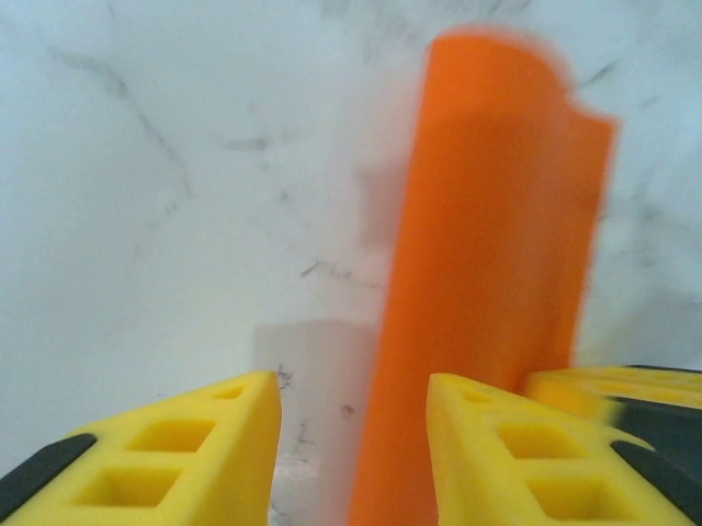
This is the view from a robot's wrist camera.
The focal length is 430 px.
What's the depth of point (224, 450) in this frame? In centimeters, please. Depth: 6.1 centimeters.
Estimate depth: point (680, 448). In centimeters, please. It's about 10.5 centimeters away.
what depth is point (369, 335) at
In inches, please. That's 5.4 inches.
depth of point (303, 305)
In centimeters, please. It's roughly 13.0 centimeters from the lens.
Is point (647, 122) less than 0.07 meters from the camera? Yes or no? No
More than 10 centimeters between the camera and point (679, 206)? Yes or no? Yes
